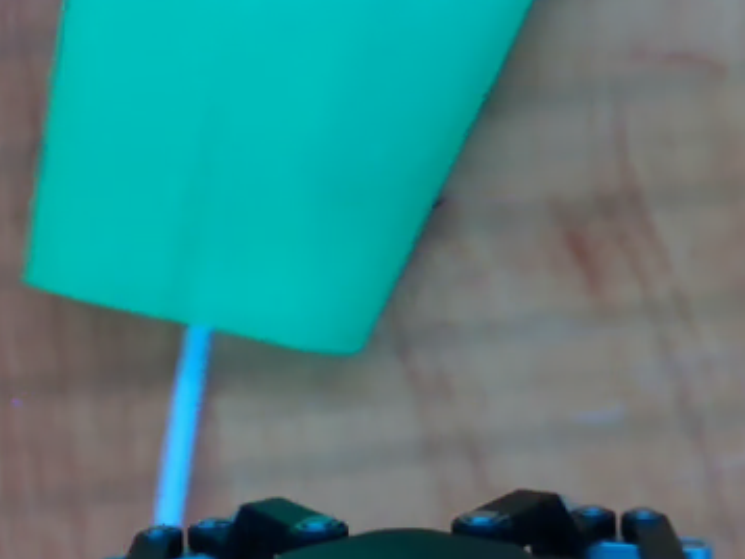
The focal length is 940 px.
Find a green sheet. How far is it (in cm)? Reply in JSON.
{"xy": [299, 5], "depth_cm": 30.6}
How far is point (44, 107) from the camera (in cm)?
33.4
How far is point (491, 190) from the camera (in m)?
0.332
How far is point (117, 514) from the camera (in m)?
0.338
